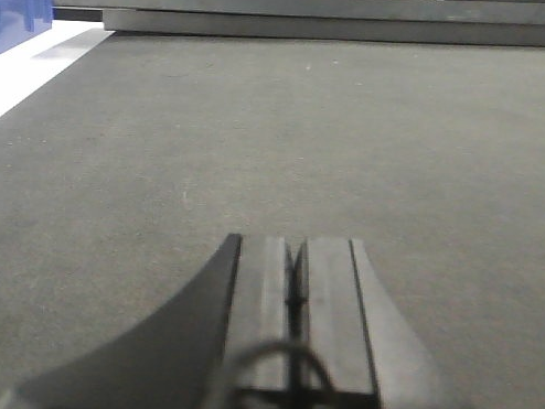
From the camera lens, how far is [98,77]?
756 mm

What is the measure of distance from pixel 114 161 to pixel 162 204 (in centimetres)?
10.2

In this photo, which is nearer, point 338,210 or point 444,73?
point 338,210

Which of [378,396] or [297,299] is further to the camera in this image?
[297,299]

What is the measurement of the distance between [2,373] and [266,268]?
8.79 inches

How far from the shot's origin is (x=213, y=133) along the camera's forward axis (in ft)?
1.893

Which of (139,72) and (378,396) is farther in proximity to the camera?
(139,72)

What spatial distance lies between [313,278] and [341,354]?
2.2 centimetres

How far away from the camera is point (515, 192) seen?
18.68 inches

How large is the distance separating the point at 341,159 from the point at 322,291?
1.417 ft

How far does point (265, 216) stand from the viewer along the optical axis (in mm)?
422

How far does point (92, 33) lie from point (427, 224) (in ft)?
3.137

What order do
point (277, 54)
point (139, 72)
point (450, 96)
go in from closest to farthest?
point (450, 96)
point (139, 72)
point (277, 54)

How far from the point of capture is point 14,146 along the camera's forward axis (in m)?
0.536

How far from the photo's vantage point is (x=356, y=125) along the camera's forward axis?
2.009ft

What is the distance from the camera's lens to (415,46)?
98.5 centimetres

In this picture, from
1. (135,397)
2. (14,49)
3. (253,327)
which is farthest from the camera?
(14,49)

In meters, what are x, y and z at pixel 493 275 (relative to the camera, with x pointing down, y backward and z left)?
(0.046, -0.363, -0.146)

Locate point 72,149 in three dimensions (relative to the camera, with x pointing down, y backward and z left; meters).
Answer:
(-0.054, -0.531, 0.194)

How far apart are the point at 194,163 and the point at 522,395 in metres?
0.330

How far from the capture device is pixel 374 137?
57.9 cm

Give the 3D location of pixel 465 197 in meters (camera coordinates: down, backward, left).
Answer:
(-0.006, -0.460, -0.163)

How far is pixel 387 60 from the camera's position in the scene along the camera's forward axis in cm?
89.0
